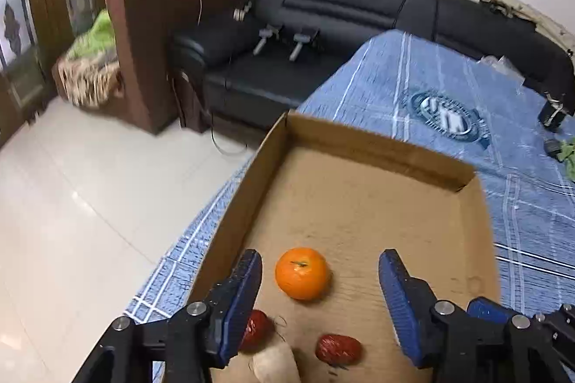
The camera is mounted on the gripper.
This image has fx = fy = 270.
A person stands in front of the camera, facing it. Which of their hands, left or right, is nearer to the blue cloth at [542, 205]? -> Left
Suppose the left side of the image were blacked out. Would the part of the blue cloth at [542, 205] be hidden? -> No
